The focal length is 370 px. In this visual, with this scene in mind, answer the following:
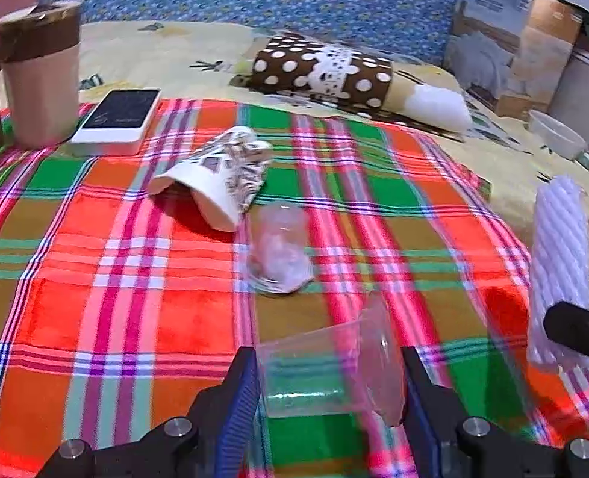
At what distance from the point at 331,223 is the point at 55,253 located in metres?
0.195

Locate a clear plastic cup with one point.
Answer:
[309, 374]

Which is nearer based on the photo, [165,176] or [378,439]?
[378,439]

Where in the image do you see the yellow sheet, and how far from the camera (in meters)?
(165, 55), 0.838 meters

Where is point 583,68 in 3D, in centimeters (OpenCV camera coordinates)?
(105.7, -67.1, 97.2)

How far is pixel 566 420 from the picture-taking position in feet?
0.545

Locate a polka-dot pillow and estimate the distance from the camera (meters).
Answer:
[327, 73], 0.689 meters

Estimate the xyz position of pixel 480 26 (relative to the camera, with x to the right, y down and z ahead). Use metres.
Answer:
(0.647, -0.787, 1.064)

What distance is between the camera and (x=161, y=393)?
15.2 centimetres

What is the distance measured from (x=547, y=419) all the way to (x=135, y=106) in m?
0.449

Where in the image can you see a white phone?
[117, 121]

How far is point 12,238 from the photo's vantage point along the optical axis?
0.200 meters

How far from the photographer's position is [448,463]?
62 millimetres

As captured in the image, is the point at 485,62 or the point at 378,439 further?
the point at 485,62

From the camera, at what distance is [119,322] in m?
0.176

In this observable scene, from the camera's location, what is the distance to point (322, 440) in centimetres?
14.9

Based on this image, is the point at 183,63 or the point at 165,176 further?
the point at 183,63

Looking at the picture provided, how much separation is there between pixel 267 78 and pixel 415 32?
93.6 cm

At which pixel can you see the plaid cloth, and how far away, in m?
(32, 320), 0.162 m

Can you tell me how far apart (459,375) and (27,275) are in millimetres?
263

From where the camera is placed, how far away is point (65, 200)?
0.239 m

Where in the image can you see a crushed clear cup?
(276,248)

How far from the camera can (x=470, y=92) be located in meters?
1.207
